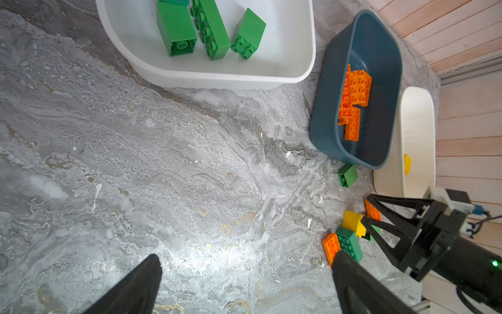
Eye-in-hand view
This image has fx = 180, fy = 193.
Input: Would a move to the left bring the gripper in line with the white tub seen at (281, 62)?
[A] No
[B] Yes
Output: A
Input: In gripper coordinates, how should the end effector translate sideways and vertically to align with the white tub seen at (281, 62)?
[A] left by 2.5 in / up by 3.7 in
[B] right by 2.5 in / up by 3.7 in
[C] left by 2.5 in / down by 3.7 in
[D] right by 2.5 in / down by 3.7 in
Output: B
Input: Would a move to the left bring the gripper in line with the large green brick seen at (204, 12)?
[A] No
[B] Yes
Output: B
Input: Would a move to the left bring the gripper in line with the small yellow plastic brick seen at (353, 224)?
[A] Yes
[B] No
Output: B
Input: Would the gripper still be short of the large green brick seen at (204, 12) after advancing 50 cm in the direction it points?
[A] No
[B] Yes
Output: A
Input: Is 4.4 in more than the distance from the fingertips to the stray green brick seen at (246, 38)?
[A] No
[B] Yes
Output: A
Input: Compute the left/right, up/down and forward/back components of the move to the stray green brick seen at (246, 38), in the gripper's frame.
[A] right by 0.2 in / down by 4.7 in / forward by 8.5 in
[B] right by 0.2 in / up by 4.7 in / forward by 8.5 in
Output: B
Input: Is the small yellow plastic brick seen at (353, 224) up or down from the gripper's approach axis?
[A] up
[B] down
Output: B
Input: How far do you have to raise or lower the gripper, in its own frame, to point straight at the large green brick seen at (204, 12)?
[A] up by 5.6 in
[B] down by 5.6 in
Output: A
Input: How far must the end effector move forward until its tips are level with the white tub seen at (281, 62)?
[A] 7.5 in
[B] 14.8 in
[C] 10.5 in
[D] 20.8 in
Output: C
